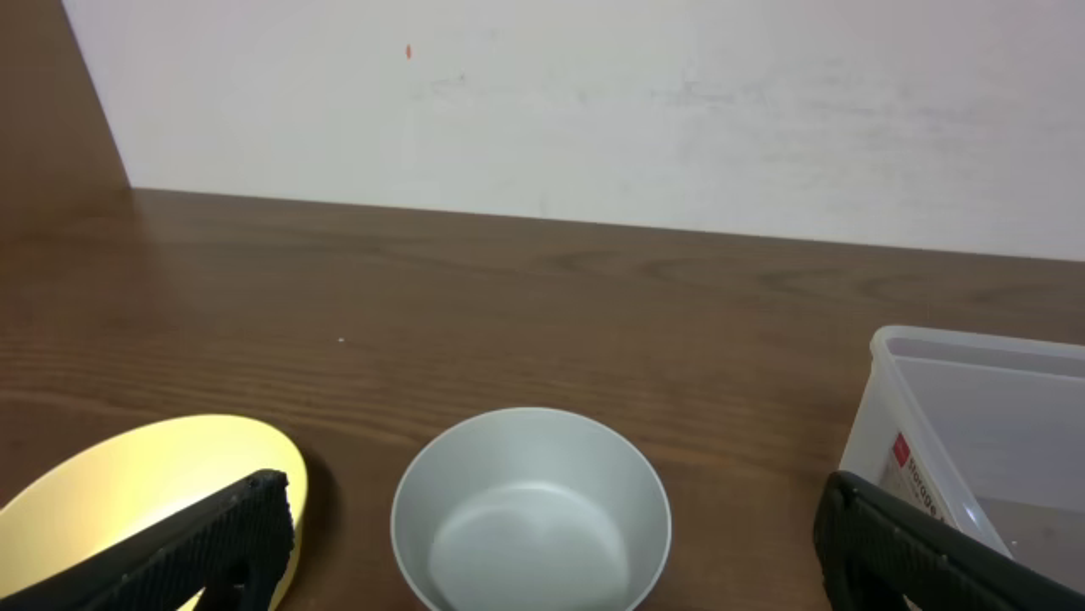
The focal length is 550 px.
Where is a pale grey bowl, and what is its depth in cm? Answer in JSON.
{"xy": [533, 510], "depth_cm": 28.8}
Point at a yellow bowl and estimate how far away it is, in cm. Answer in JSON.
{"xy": [153, 469], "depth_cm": 26.8}
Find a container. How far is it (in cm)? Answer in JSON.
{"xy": [967, 440], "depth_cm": 29.5}
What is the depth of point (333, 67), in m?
0.550
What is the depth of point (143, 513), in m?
0.268
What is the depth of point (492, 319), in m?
0.443
